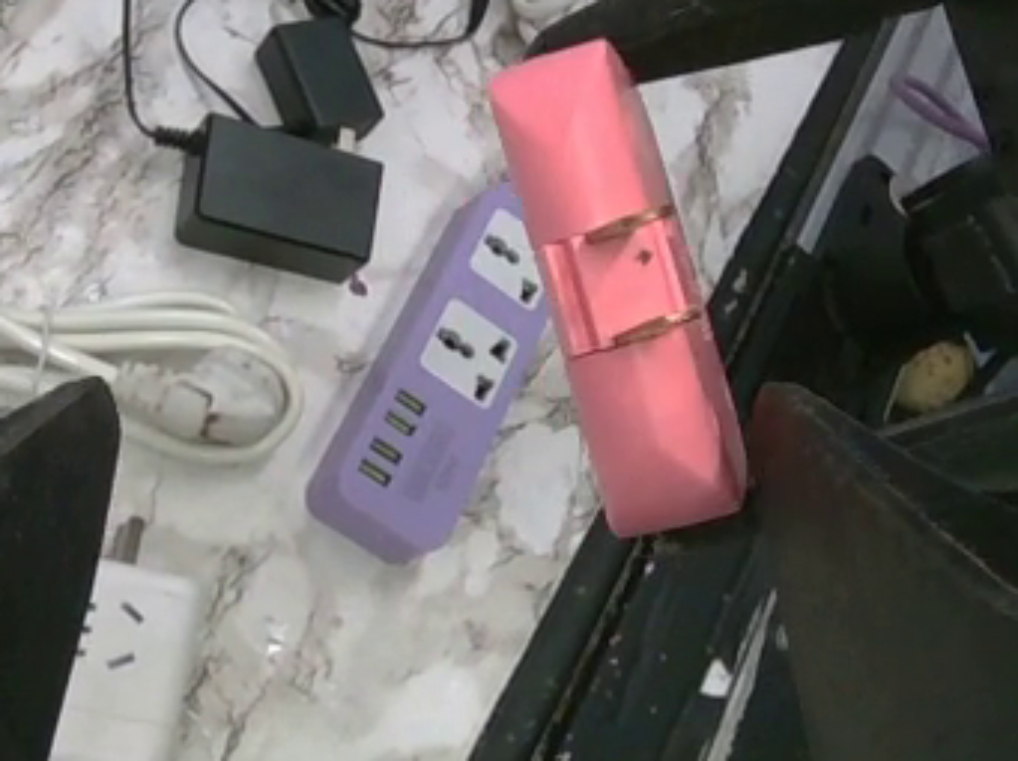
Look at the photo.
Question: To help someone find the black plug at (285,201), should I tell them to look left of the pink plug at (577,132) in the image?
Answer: yes

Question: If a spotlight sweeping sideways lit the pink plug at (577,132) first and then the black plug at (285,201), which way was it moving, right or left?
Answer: left

